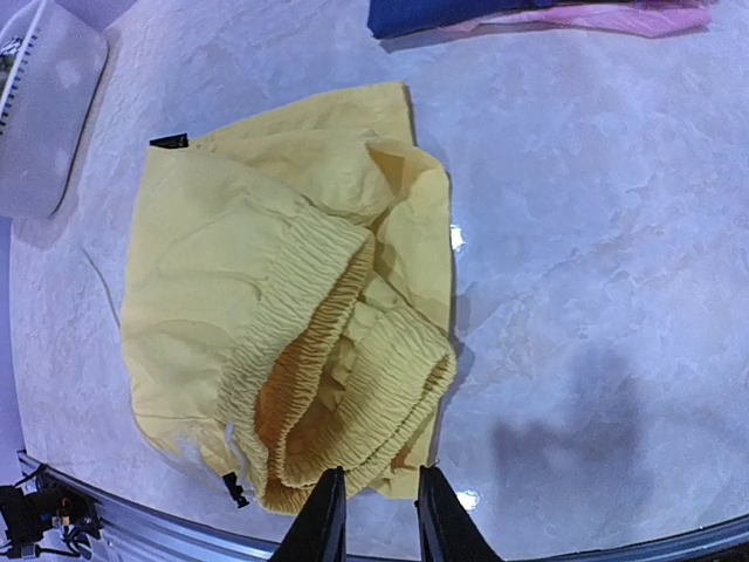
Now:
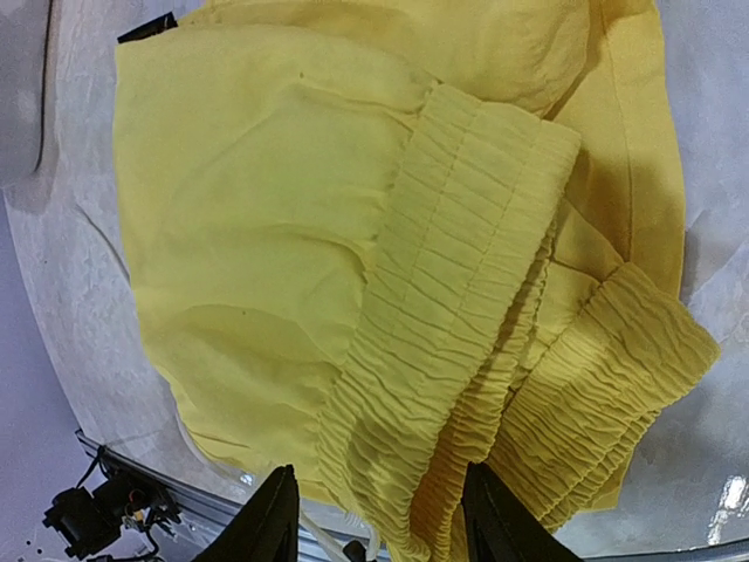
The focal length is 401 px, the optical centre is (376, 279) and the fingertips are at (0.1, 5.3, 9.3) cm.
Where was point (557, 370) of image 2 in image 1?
[364, 368]
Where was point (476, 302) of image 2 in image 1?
[304, 305]
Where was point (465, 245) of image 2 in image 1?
[304, 280]
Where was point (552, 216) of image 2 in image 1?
[346, 268]
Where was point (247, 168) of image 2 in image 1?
[211, 237]
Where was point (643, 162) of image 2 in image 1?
[426, 252]
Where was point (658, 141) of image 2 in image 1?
[437, 242]
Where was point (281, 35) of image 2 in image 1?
[242, 170]
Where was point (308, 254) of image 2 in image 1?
[235, 287]
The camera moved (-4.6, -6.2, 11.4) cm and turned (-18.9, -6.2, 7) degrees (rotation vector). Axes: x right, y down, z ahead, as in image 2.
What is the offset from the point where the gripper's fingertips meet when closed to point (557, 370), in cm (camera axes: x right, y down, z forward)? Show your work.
In image 1: (364, 368)
Lens distortion: too large to triangulate
Depth ≈ 13.6 cm
Right of the camera ≈ 6.7 cm
Down from the camera ≈ 3.4 cm
Offset = (right, down, depth) − fingertips = (6.7, 3.4, 13.6) − (0.1, 5.3, 9.3) = (6.6, -1.9, 4.3) cm
If I closed now, would that point be between the fingertips? no
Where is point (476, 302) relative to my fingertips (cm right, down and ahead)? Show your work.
In image 1: (304, 305)
Lens distortion: small
Without the rotation = (304, 305) rotated by (18.9, 6.2, -7) degrees = (342, 177)
Parallax in x = 342 − 476 = -134 px
Pixels from centre = 342 − 376 = -34 px
Depth = (focal length × move right − pixels from centre × move ahead) ÷ parallax = (401 × (-4.6) − (-34) × 11.4) ÷ (-134) = (-1844.6 − (-387.6)) ÷ (-134) = -1457 ÷ (-134) = 10.9 cm
Right of the camera = (x − centre x) × depth ÷ focal length = (476 − 376) × 10.9 ÷ 401 = 2.7 cm
Down from the camera = (y − centre y) × depth ÷ focal length = (302 − 279) × 10.9 ÷ 401 = 0.6 cm
Offset = (right, down, depth) − fingertips = (2.7, 0.6, 10.9) − (0.1, 5.3, 9.3) = (2.6, -4.7, 1.6) cm
If I closed now, would that point be between the fingertips? no
